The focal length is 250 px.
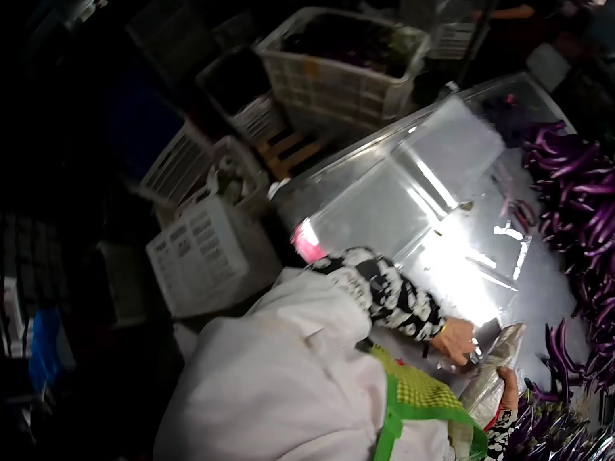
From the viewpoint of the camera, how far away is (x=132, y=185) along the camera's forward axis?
1033 millimetres

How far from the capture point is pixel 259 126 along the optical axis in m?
1.347

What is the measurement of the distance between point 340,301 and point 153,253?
935mm

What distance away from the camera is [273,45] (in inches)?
35.24

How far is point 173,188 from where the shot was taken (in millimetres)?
1158

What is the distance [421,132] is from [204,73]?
138.9 centimetres

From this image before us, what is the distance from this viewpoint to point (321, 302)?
0.202 metres

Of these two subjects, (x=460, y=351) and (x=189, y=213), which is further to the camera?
(x=189, y=213)

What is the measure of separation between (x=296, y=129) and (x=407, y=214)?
101.9cm

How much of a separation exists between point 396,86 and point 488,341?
32.54 inches

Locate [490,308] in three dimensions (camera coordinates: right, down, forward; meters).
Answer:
(0.435, 0.192, 0.458)

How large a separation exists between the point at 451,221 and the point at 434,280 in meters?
0.144

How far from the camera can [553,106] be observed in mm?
505

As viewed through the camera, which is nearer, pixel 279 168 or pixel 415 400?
pixel 415 400

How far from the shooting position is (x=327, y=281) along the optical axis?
0.249m

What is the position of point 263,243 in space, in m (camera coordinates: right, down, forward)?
(-0.240, 0.071, 1.351)

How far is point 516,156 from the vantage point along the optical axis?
50.3 centimetres

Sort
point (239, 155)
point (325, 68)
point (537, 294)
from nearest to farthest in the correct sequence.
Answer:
point (537, 294) < point (325, 68) < point (239, 155)

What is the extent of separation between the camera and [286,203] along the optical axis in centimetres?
57.4

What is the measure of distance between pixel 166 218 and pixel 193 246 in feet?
1.924

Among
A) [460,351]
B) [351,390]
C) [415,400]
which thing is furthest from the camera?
[460,351]

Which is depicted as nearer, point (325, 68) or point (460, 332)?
point (460, 332)

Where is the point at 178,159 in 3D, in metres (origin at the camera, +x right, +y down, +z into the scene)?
(-0.633, -0.333, 1.047)
